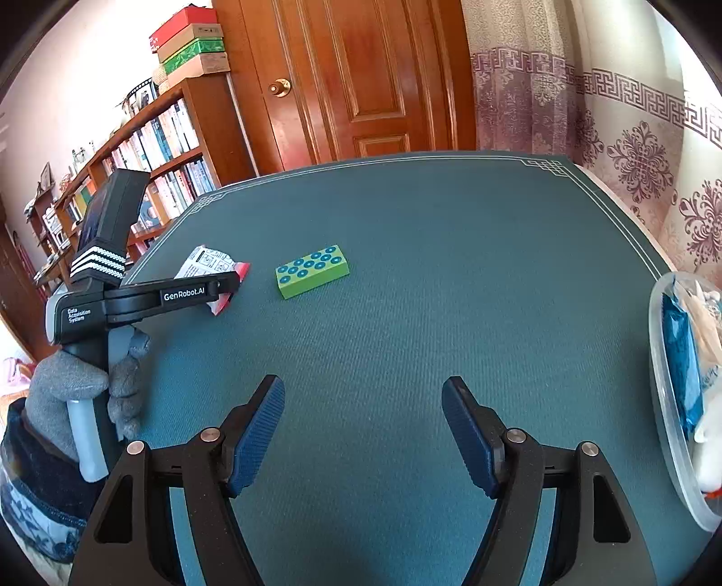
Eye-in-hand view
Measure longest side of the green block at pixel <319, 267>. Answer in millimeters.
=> Around 60 millimeters long.
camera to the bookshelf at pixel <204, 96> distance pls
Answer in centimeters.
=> Approximately 61.1 centimeters.
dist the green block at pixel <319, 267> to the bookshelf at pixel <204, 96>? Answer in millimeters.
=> roughly 907 millimeters
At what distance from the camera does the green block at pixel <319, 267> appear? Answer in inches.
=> 8.9 inches or so.
